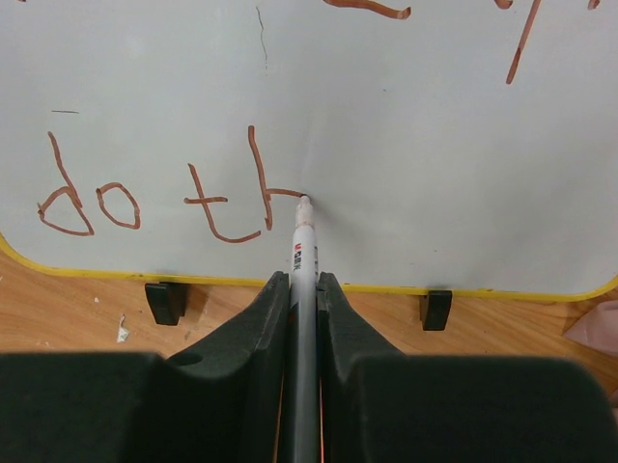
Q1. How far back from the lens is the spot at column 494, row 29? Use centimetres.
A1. 14.0 centimetres

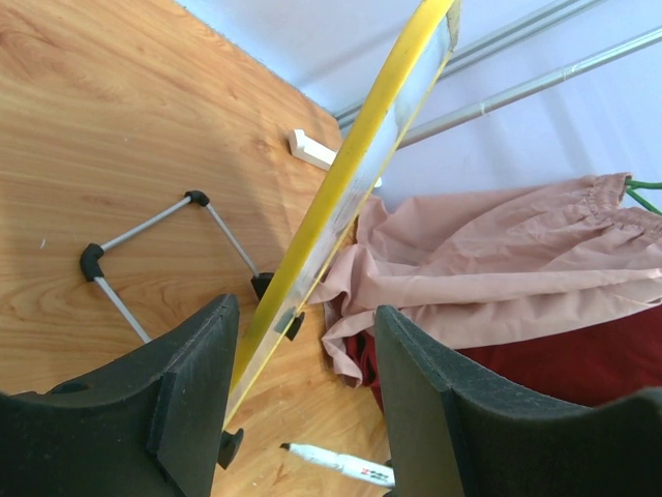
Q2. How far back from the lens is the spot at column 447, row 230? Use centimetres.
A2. 81.0 centimetres

